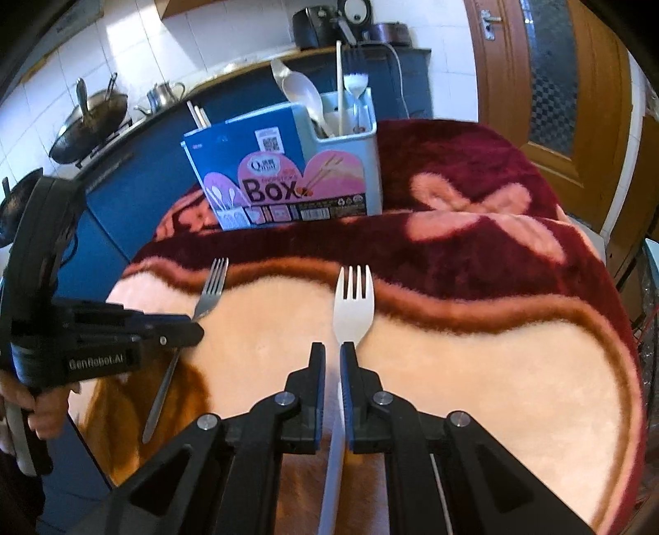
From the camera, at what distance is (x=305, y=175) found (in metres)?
0.20

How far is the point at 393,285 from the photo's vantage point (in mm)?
162

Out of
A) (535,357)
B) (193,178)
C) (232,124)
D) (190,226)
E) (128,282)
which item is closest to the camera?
(535,357)

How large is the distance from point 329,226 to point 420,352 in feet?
0.45

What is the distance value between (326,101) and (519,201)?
223 mm

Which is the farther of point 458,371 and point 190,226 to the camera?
point 190,226

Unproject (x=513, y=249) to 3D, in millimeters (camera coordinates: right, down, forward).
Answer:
(139, -27, 154)

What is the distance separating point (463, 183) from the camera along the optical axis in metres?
0.23

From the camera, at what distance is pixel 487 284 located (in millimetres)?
143

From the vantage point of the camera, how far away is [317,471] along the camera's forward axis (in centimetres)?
10.0

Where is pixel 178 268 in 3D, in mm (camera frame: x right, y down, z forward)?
(-164, -19, 237)

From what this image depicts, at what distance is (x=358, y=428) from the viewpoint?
0.225 feet

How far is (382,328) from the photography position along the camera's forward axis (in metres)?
0.14

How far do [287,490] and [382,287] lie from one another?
0.444 feet

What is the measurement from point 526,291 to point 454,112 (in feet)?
4.83

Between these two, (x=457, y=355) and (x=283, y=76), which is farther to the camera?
(x=283, y=76)

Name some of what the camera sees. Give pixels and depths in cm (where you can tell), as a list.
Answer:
- wooden door (547, 82)
- white plastic fork (354, 305): 15.4 cm
- metal fork (210, 291): 20.0 cm
- blue kitchen counter (135, 136)

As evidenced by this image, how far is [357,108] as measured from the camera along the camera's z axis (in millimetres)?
195
